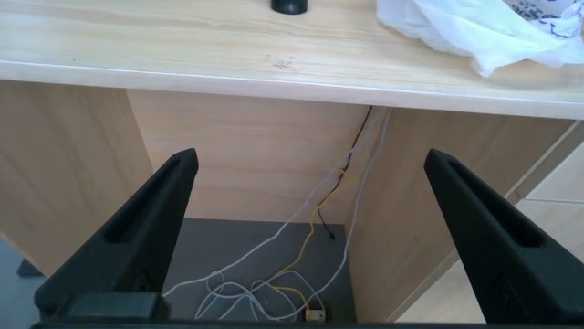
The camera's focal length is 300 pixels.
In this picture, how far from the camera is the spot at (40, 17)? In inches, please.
13 in.
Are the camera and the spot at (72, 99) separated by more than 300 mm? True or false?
True.
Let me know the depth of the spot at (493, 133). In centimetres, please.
44 cm.
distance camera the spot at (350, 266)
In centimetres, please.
113 cm.
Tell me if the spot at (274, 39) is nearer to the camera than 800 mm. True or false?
True.
